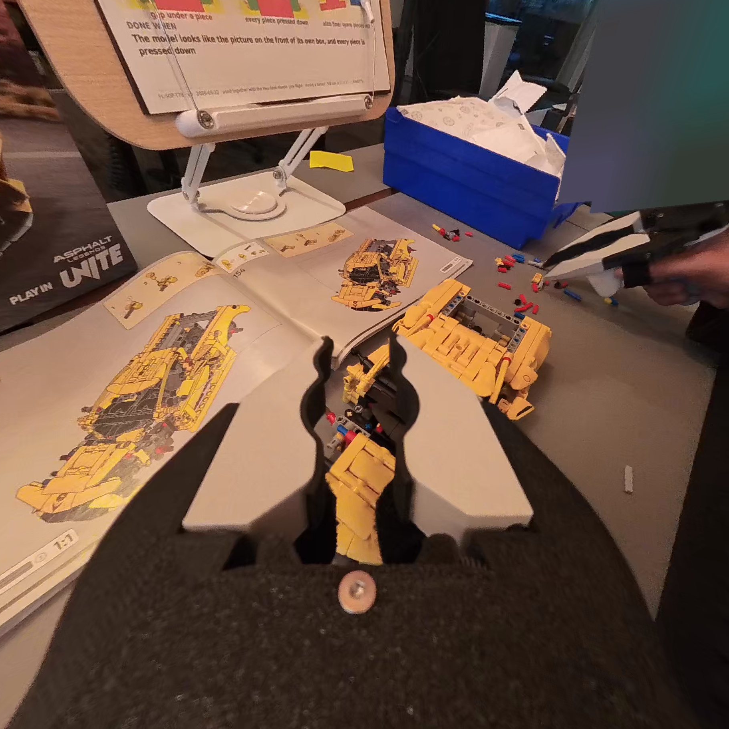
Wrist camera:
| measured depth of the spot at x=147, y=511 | 6.5 centimeters. |
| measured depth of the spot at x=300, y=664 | 4.2 centimeters. |
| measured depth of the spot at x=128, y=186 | 153.1 centimeters. |
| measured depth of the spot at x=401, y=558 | 17.3 centimeters. |
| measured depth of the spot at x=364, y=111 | 35.9 centimeters. |
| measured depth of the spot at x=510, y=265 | 43.5 centimeters. |
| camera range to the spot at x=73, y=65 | 21.5 centimeters. |
